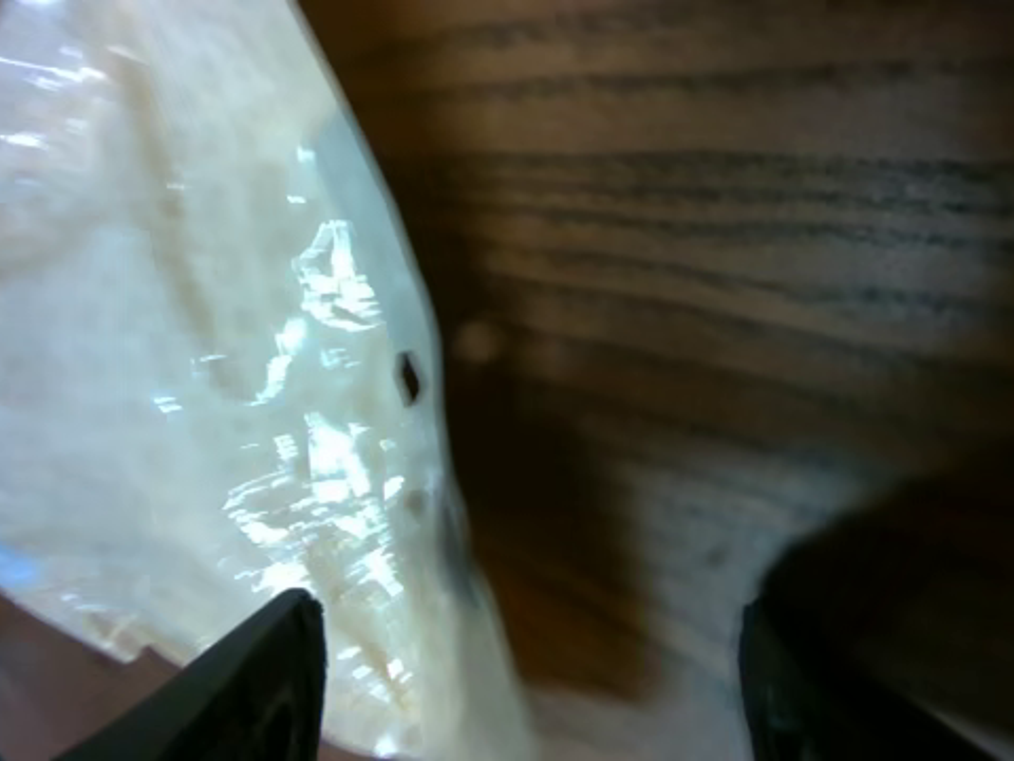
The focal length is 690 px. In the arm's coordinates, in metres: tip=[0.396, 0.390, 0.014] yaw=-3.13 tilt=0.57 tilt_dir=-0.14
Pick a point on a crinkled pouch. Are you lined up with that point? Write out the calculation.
Crinkled pouch: pixel (159, 324)
Spot straight below the gripper: (610, 564)
Error right in the image ≈ -0.071 m
Error up in the image ≈ 0.035 m
Image right, in the arm's axes = (cos(yaw), sin(yaw)) = (cos(-3.13), sin(-3.13)) = (-1.000, -0.012)
Image up, in the arm's axes = (-sin(yaw), cos(yaw)) = (0.012, -1.000)
Move = error right × image right + error up × image up = -0.071 × (-1.000, -0.012) + 0.035 × (0.012, -1.000) = (0.071, -0.034) m
Target = tip + move = (0.396, 0.390) + (0.071, -0.034) = (0.467, 0.356) m
Distance to move = √(0.071² + (-0.034)²) = 0.079 m
Lined up (within 0.02 m)? 0.079 ≥ 0.02, so no
